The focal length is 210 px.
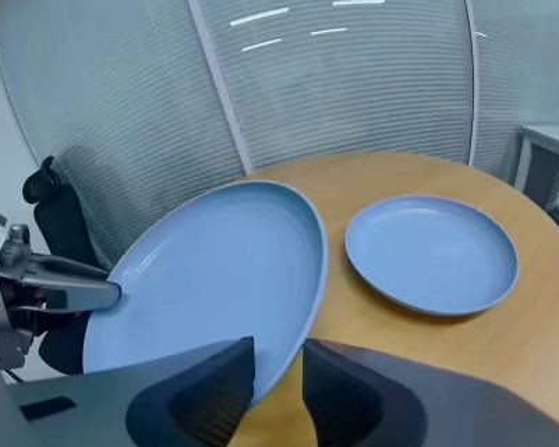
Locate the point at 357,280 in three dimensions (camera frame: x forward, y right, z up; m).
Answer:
(0.281, 0.110, -0.080)

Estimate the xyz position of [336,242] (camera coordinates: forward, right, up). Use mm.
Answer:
(363, 101, -34)

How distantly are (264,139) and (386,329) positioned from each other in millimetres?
806

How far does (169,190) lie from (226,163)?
31.4 centimetres

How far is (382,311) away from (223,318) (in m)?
0.191

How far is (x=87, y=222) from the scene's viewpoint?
38.97 inches

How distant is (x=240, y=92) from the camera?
737 millimetres

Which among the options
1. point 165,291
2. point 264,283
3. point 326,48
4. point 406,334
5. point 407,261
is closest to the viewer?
point 264,283

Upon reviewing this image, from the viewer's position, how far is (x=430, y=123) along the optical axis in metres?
0.809

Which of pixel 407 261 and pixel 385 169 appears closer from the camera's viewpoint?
pixel 407 261

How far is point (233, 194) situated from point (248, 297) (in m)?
0.108

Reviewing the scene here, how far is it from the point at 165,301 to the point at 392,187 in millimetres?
518

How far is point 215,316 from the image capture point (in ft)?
0.474

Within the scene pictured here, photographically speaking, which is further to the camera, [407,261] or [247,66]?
[247,66]

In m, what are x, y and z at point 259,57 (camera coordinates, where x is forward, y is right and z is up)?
(0.673, -0.069, 0.621)

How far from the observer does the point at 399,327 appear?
20.5cm

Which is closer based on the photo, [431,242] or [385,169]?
[431,242]

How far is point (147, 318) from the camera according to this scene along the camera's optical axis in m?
0.153

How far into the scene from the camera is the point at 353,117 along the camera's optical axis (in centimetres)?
80.3

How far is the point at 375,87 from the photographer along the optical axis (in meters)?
0.738

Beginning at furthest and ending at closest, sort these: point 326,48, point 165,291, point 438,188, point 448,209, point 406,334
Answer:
1. point 326,48
2. point 438,188
3. point 448,209
4. point 406,334
5. point 165,291

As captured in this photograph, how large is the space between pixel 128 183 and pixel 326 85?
99.6cm

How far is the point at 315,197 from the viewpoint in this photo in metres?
0.527
